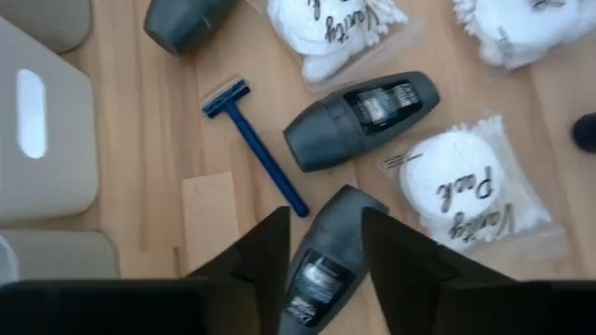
i need the depth for the white packet @ column 466, row 187
Answer: 19.1cm
Tell me: the dark oval case @ column 328, row 256 or the point at column 251, row 193, which is nearer the camera?
Answer: The dark oval case @ column 328, row 256
Which lies at the greater depth: the point at column 111, row 54 or the blue razor @ column 264, row 155?
Answer: The point at column 111, row 54
How far is the point at column 43, row 227 from me, looking through this camera?
Answer: 21.9cm
Roughly how far is the blue razor @ column 264, row 155 from the white packet @ column 466, row 187 in the actual scene?
Answer: 13.7cm
Is the point at column 458, row 67 at less than 10cm from the camera? Yes or no?
Answer: No
